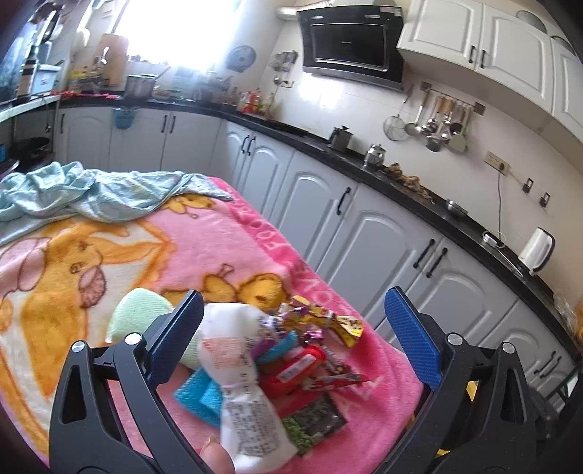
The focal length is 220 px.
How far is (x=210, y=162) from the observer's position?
65.51 inches

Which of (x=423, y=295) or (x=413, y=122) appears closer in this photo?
(x=423, y=295)

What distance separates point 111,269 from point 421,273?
0.888m

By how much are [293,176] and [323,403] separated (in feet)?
3.365

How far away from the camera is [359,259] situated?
0.904 metres

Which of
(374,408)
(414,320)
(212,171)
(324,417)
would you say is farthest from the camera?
(212,171)

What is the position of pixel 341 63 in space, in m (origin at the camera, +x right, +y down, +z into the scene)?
(0.363, -1.224, 1.263)

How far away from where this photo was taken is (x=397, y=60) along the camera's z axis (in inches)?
37.35

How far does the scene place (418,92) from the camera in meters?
1.048

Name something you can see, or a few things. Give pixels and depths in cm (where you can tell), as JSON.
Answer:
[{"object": "pink blanket", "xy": [226, 248], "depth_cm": 41.5}, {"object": "yellow wrapper", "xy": [346, 326], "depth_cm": 31.5}, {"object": "dark green packet", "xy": [313, 425]}, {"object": "light blue cloth", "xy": [91, 193]}, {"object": "white crumpled bag", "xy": [241, 368], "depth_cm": 15.5}, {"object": "red wrapper", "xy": [292, 372], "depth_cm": 21.3}]

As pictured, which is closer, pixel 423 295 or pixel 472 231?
pixel 423 295

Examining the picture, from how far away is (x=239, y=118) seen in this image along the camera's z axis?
1.353 metres

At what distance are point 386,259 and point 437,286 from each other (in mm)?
231

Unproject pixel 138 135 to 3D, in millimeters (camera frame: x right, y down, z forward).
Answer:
(-1016, -642, 1131)

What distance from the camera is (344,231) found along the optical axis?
943 mm

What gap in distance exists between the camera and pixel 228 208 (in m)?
0.545

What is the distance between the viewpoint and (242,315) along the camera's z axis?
0.187m

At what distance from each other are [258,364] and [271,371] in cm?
1.7
